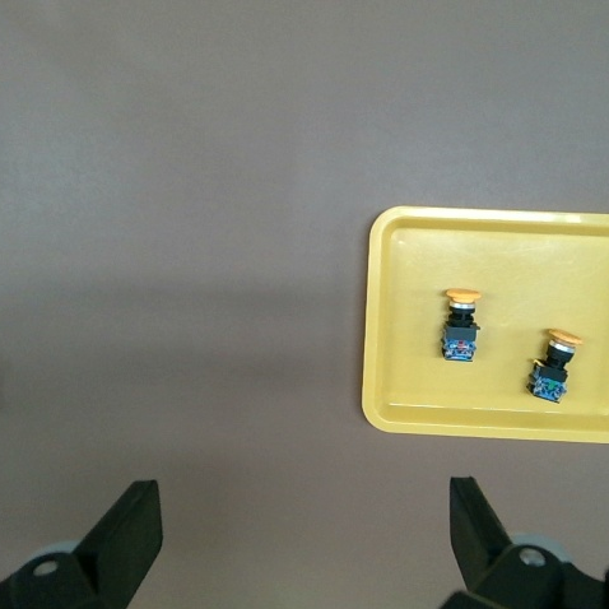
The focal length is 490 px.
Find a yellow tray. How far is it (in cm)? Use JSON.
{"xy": [585, 274], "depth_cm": 57.5}
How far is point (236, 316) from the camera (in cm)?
60.0
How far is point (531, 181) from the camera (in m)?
0.560
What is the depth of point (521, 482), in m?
0.616
